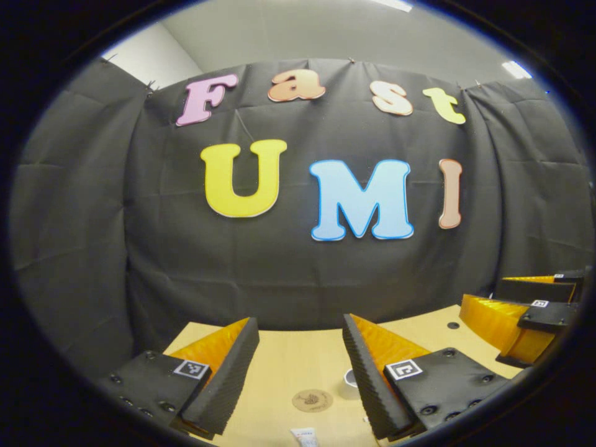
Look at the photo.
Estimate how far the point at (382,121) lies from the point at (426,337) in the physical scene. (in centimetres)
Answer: 92.5 centimetres
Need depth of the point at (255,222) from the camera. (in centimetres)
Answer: 67.9 centimetres
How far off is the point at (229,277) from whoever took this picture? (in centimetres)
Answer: 69.9 centimetres
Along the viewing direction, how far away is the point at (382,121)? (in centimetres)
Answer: 64.4 centimetres
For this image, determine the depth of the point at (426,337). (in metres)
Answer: 0.468 metres
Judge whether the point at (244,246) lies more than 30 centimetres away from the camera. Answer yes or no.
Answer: yes
